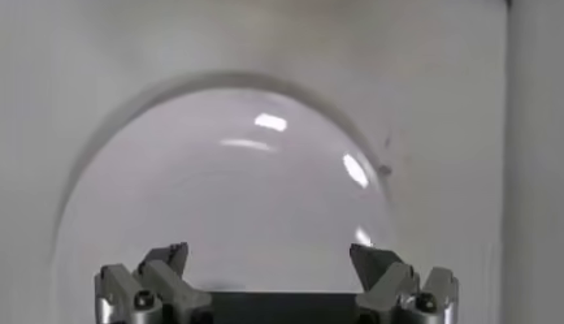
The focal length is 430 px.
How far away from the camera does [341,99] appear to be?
1.504 feet

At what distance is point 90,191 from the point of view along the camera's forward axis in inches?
14.06

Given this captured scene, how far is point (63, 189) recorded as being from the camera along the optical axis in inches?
14.50

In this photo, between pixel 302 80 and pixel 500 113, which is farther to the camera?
pixel 500 113

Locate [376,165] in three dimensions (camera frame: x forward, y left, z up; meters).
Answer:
(0.466, -0.100, -0.004)

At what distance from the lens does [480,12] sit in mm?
520

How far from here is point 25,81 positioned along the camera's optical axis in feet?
1.195

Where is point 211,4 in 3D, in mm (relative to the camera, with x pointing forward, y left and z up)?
(422, 72, 159)

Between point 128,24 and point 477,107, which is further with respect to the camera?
point 477,107

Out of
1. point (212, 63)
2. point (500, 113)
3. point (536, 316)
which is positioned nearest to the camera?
point (212, 63)

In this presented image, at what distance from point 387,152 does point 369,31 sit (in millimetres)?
135

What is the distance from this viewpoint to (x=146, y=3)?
40.2 cm

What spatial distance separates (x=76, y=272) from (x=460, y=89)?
1.473 ft

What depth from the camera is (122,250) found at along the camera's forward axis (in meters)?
0.377

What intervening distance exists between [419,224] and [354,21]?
9.14 inches

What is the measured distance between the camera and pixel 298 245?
42.7 cm

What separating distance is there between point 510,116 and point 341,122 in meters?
0.218
